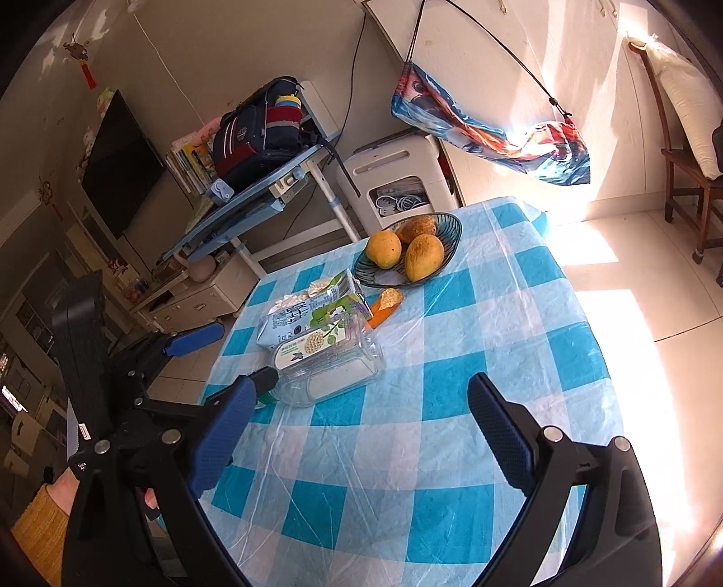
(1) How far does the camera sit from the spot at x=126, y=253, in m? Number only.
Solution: 1.975
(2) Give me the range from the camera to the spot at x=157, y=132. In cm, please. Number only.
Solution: 103.2
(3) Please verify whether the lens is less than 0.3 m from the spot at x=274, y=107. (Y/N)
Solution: N
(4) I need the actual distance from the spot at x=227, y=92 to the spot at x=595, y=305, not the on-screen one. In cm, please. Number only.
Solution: 163.1
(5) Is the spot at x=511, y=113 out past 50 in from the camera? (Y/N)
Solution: N
